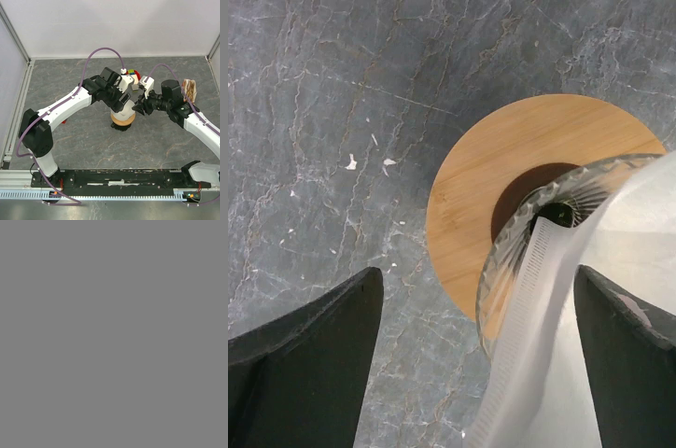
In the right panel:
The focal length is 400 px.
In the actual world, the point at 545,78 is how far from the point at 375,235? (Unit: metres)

approx. 0.155 metres

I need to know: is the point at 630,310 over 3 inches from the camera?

yes

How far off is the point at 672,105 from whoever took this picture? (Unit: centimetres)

approx. 25.8 centimetres

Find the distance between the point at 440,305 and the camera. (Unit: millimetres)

approx. 298 millimetres

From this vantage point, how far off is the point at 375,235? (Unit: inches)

approx. 11.3 inches

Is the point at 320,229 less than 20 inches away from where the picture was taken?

yes

